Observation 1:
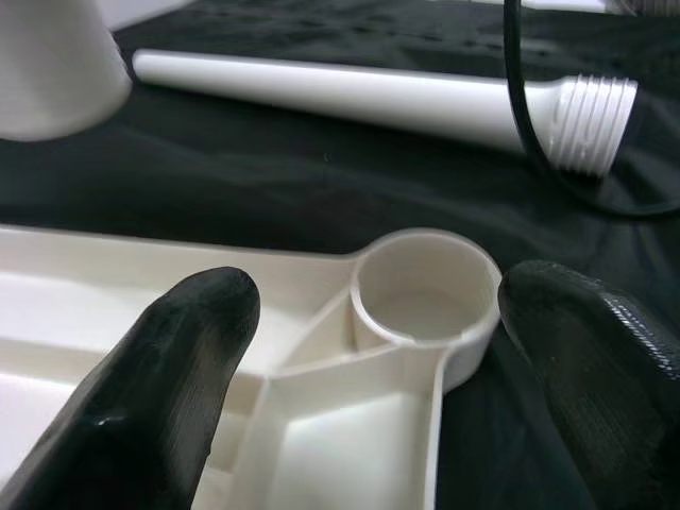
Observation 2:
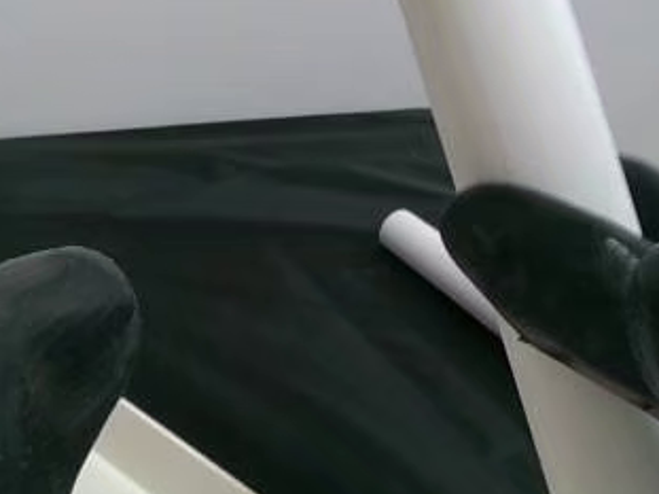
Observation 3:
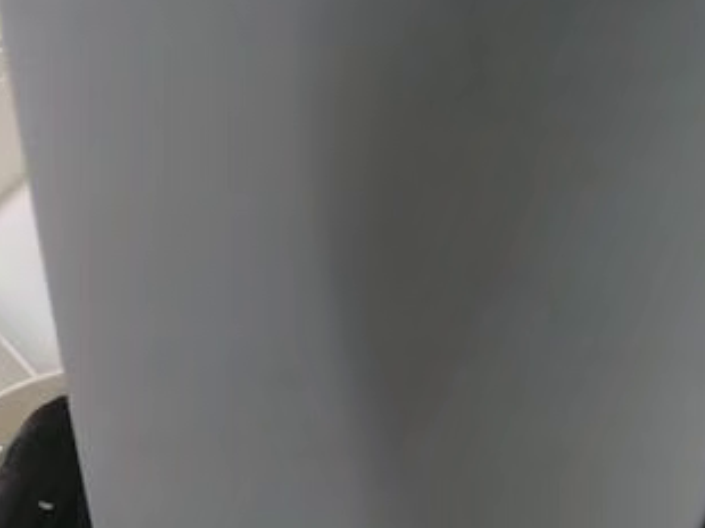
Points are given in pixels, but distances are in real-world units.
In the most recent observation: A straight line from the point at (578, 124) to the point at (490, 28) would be 0.7 centimeters long.
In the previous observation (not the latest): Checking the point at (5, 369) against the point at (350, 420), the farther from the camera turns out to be the point at (350, 420).
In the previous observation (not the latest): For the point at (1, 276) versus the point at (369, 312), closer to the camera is the point at (1, 276).
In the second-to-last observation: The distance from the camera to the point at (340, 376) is 40.2 centimeters.
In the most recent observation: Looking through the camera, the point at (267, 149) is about 4.8 centimeters away.
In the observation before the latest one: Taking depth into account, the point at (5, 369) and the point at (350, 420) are 31.5 centimeters apart.
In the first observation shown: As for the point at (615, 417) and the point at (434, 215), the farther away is the point at (434, 215).
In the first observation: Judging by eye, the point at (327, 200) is 23.6 centimeters from the camera.
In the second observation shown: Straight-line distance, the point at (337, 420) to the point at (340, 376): 3.2 centimeters.
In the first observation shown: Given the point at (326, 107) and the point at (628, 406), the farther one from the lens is the point at (326, 107).
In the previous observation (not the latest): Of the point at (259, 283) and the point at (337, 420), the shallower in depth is the point at (337, 420).
